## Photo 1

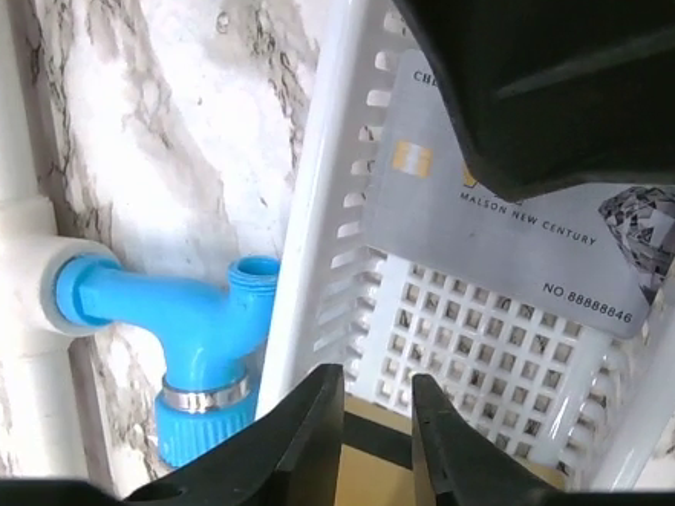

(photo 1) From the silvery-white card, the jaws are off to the left as seen in the photo.
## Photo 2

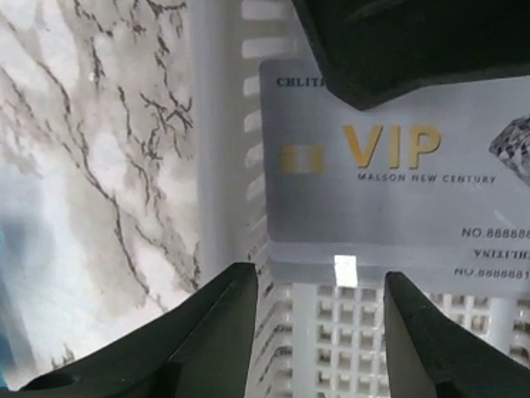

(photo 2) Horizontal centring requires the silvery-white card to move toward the left.
